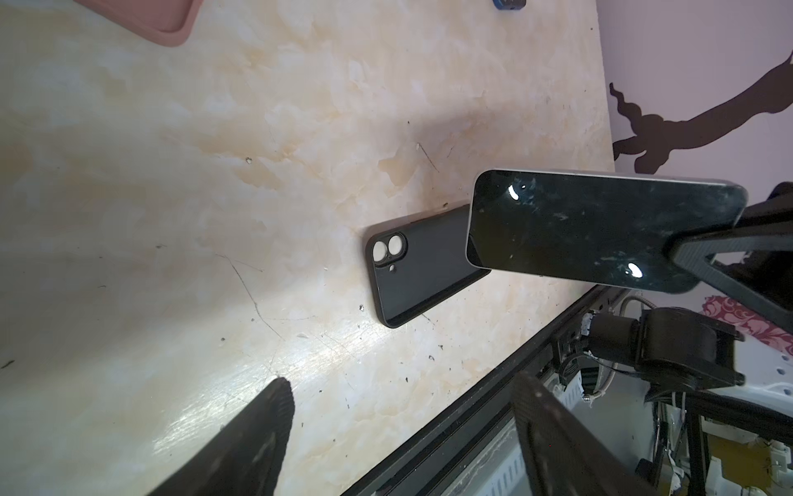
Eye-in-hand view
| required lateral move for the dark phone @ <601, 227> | right |
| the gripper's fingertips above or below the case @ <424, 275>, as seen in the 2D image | below |
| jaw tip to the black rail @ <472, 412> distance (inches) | 9.4 |
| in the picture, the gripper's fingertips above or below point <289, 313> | below |
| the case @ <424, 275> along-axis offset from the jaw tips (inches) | 6.0 |
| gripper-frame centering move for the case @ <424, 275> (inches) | 1.0 to the right; 2.2 down |
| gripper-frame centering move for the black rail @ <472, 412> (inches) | 3.0 to the right; 7.6 down |
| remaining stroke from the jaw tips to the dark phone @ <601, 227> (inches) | 3.7 |
